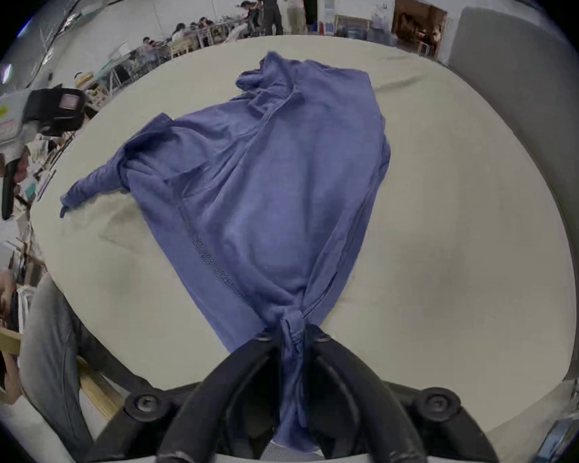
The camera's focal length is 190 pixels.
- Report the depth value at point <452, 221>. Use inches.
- 5.7in
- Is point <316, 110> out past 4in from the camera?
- yes
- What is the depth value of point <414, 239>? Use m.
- 0.145m
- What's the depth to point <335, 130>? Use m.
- 0.145m
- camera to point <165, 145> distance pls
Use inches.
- 8.0in
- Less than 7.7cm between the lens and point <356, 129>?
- no
